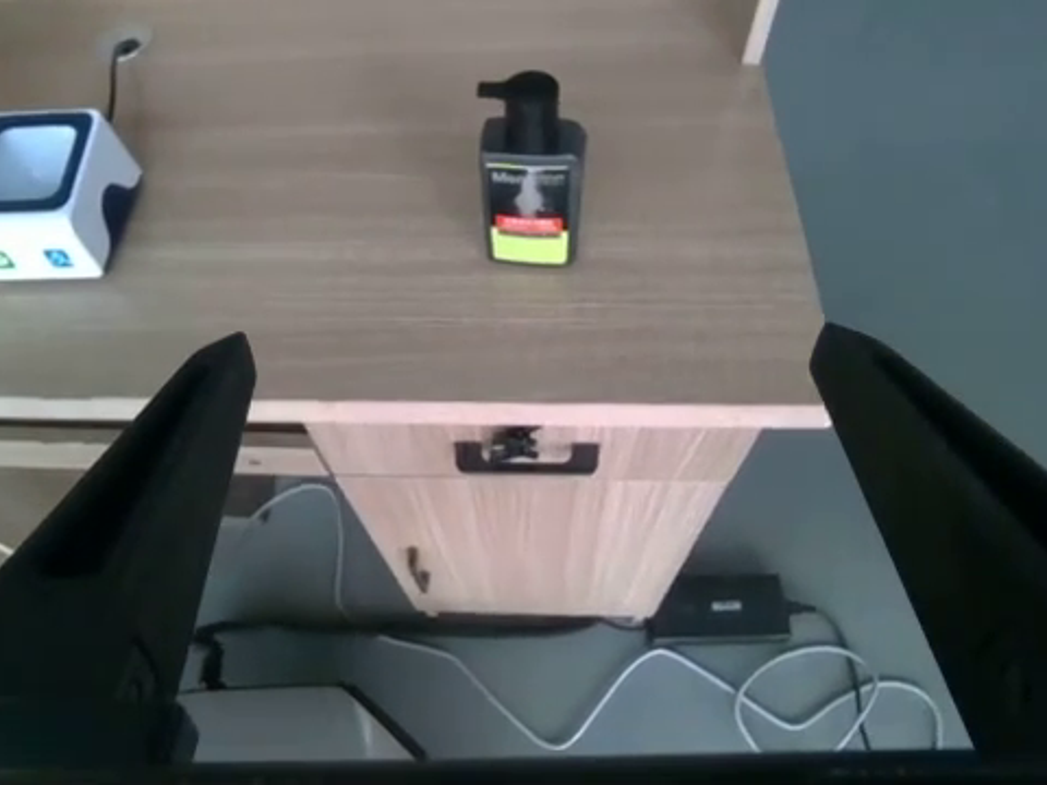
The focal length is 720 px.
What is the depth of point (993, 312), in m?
1.348
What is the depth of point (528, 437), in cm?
49.1
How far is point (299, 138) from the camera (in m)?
0.593
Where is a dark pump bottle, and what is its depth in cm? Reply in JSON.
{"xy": [531, 142], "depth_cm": 41.3}
